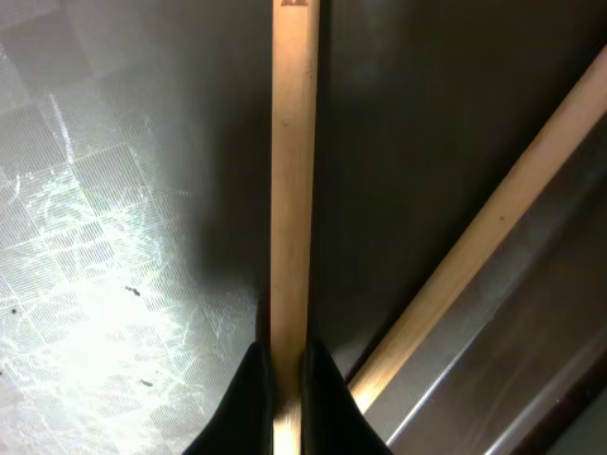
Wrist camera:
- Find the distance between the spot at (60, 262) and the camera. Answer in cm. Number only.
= 8.5
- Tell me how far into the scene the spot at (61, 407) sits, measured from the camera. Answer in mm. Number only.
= 98
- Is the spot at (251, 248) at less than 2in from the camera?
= no
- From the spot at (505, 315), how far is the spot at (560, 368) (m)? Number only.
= 0.023
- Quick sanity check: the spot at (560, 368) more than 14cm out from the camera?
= no
